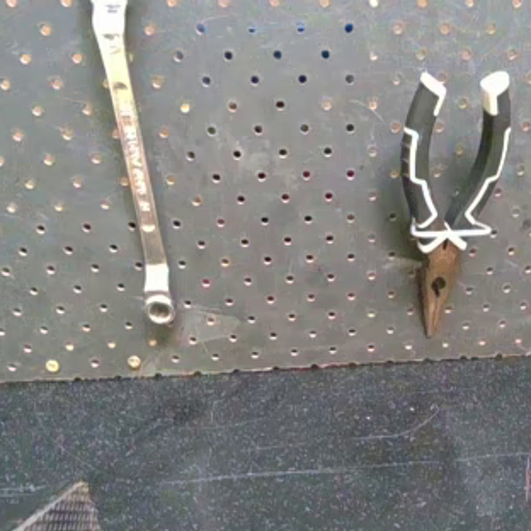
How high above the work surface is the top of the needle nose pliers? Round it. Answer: 0.18 meters
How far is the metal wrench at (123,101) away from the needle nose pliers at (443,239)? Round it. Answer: 0.19 meters
